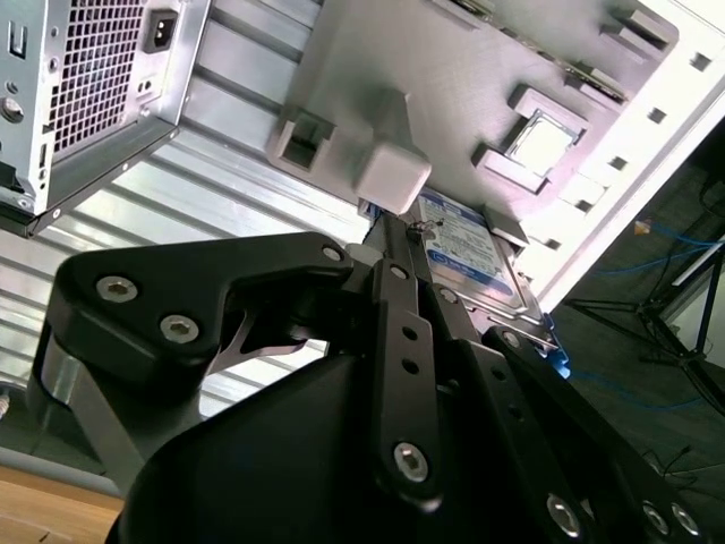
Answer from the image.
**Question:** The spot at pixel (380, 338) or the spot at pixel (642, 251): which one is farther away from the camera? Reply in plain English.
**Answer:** Given the spot at pixel (380, 338) and the spot at pixel (642, 251), the farther one from the lens is the spot at pixel (642, 251).

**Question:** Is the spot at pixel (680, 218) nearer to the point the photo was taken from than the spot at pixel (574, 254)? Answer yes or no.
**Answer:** no

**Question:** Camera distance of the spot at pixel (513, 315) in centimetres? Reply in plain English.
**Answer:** The distance between the camera and the spot at pixel (513, 315) comes out to 24.1 cm.

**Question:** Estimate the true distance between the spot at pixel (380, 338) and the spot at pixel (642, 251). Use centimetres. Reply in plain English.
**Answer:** From the spot at pixel (380, 338) to the spot at pixel (642, 251) it is 143.2 cm.

